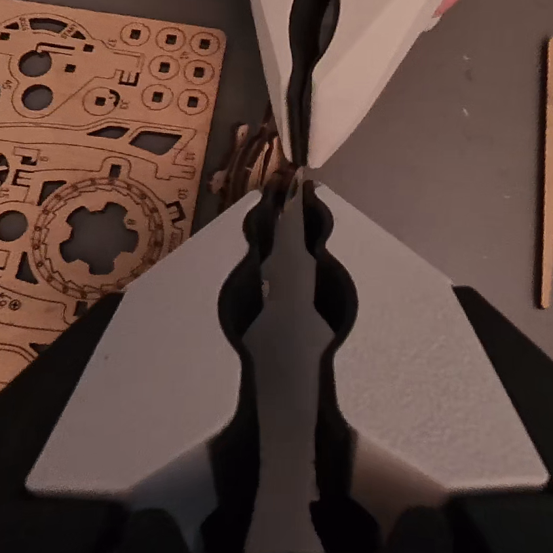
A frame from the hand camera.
**Looking at this photo, would you say pixel x=308, y=293 is nearer to the camera than pixel x=532, y=426?
(A) Yes
(B) No**
B

**Looking at this photo, would you say pixel x=84, y=432 is nearer to the camera than pixel x=263, y=149?
(A) No
(B) Yes**
B

**How far off is pixel x=415, y=90 from whoever took this picture?
(A) 5.2 cm
(B) 9.8 cm
(C) 18.4 cm
(D) 34.6 cm**
C

**Calculate the distance from pixel x=550, y=106 to pixel x=174, y=122.
(A) 9.3 cm
(B) 6.4 cm
(C) 4.5 cm
(D) 13.3 cm**
D

**Guess how far pixel x=174, y=122 is from the lens.
(A) 39.8 cm
(B) 26.4 cm
(C) 17.5 cm**
C

